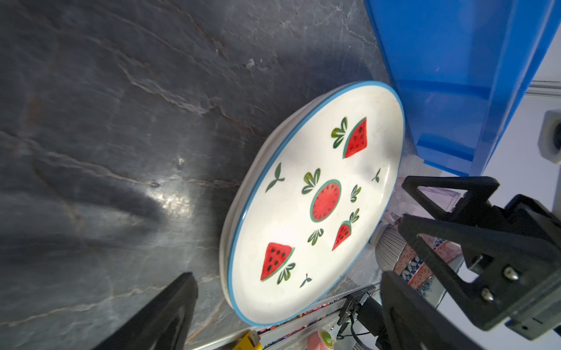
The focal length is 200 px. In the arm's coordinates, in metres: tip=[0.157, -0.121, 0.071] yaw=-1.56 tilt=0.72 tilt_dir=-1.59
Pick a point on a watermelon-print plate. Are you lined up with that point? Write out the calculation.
Watermelon-print plate: at (312, 197)
Going straight down, the gripper lands at: (241, 240)
Error right in the picture: about 0.067 m
Error up in the picture: about -0.002 m
Picture right, in the arm's axes = (cos(yaw), sin(yaw)) = (cos(-1.56), sin(-1.56)) = (0.011, -1.000)
Picture up, in the arm's axes = (-sin(yaw), cos(yaw)) = (1.000, 0.011)
Move = error right * picture right + error up * picture up = 0.067 * (0.011, -1.000) + (-0.002) * (1.000, 0.011) = (-0.001, -0.067) m
New position = tip + move = (0.157, -0.121) + (-0.001, -0.067) = (0.156, -0.188) m
Distance to move = sqrt((-0.001)^2 + (-0.067)^2) = 0.067 m
Lined up (within 0.02 m)? 0.067 >= 0.02, so no
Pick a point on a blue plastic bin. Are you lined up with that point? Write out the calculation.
Blue plastic bin: at (464, 51)
Going straight down, the gripper lands at: (241, 240)
Error right in the picture: about 0.163 m
Error up in the picture: about 0.095 m
Picture right, in the arm's axes = (cos(yaw), sin(yaw)) = (cos(-1.56), sin(-1.56)) = (0.011, -1.000)
Picture up, in the arm's axes = (-sin(yaw), cos(yaw)) = (1.000, 0.011)
Move = error right * picture right + error up * picture up = 0.163 * (0.011, -1.000) + 0.095 * (1.000, 0.011) = (0.097, -0.162) m
New position = tip + move = (0.157, -0.121) + (0.097, -0.162) = (0.254, -0.283) m
Distance to move = sqrt(0.097^2 + (-0.162)^2) = 0.189 m
Lined up (within 0.02 m)? 0.189 >= 0.02, so no
